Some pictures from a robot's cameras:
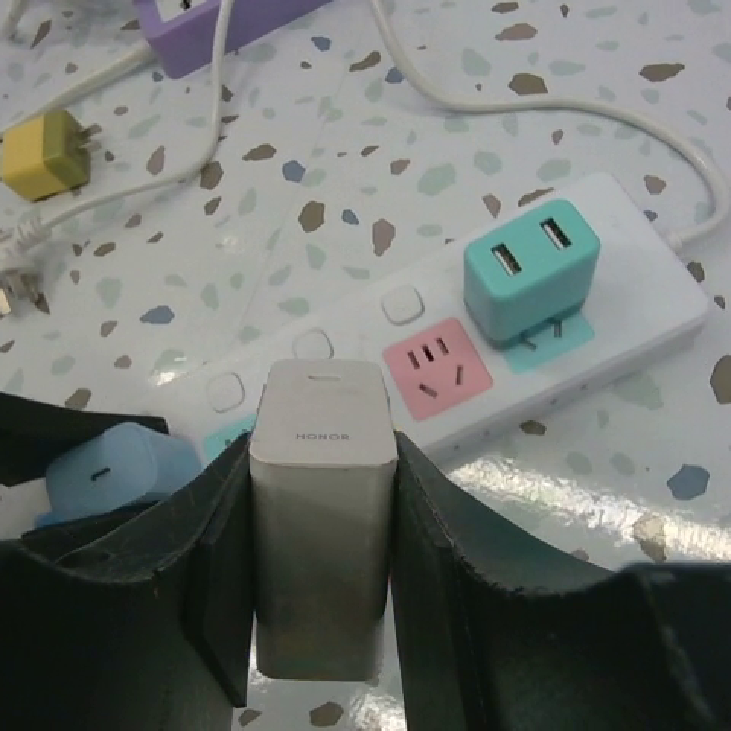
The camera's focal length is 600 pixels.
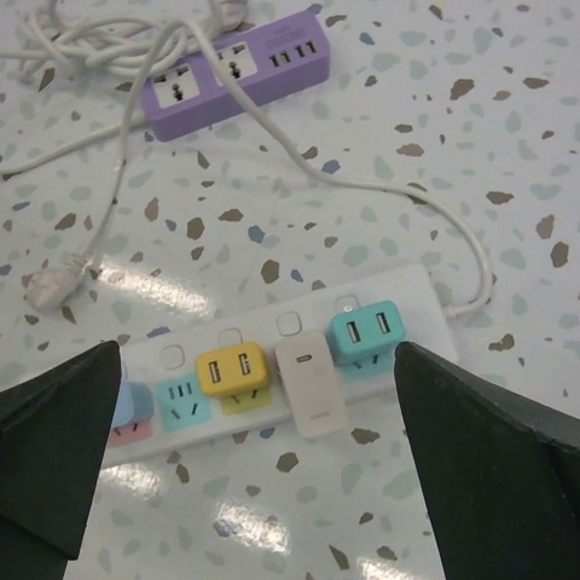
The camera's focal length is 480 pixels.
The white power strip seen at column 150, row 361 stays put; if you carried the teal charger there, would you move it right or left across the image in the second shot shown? left
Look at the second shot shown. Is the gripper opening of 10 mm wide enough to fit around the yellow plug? no
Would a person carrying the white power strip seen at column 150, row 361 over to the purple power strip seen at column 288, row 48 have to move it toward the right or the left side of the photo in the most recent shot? right
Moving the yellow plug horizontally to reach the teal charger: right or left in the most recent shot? right
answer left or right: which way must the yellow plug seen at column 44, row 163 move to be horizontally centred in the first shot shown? right
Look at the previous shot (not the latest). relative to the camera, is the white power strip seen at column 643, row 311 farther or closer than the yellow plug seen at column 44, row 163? closer
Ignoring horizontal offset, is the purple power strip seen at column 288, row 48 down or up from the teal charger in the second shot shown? up
